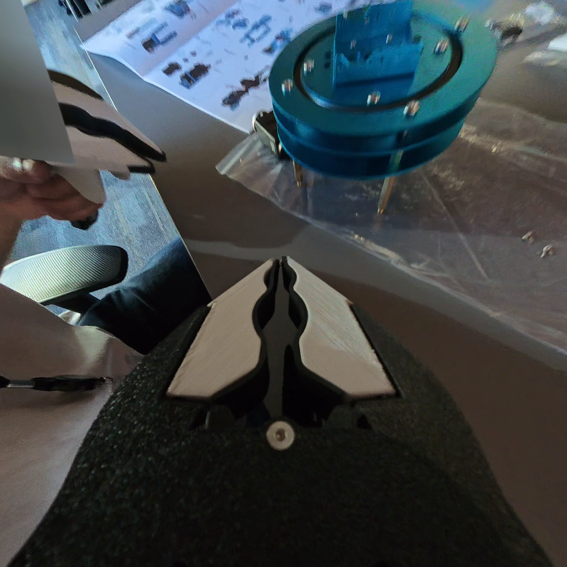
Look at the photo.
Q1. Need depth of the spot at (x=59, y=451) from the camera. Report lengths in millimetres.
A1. 176 millimetres

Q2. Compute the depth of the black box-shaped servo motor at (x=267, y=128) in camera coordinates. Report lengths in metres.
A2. 0.212 metres

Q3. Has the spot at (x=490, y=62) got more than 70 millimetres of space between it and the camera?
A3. yep

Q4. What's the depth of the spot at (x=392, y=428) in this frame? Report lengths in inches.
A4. 2.2 inches

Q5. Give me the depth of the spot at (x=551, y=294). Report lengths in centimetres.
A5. 14.1 centimetres

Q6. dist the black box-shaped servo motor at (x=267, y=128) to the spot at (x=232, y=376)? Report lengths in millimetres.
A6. 218 millimetres

